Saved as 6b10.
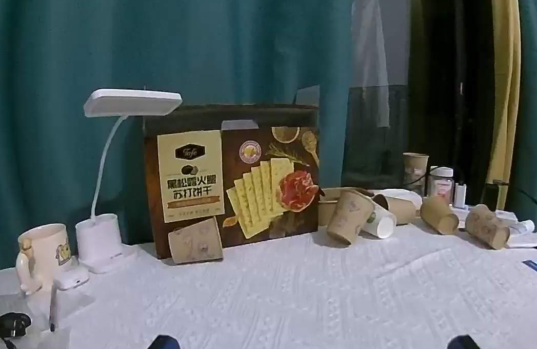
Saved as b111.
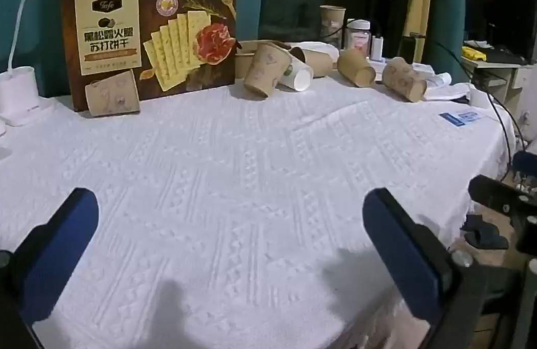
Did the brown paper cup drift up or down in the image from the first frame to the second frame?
up
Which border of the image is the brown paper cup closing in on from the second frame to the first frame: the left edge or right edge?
right edge
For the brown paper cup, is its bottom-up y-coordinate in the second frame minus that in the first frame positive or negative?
positive
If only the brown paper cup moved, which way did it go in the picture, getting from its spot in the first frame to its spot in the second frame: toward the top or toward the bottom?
toward the top
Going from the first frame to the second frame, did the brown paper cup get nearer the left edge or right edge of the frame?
left edge
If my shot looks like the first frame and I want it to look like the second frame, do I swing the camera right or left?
right
